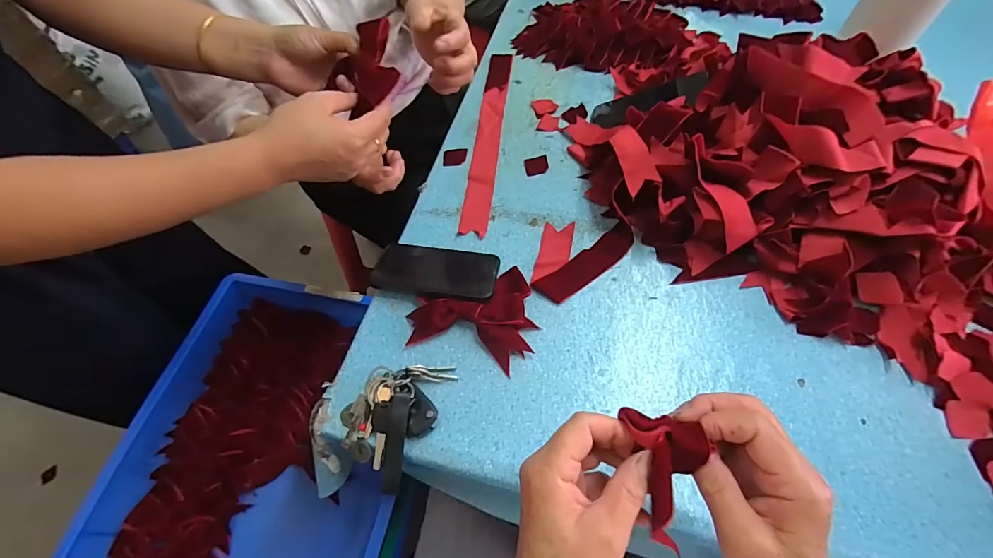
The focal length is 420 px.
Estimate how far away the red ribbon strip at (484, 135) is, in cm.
65.1
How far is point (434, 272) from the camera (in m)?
0.514
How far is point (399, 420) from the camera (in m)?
0.416
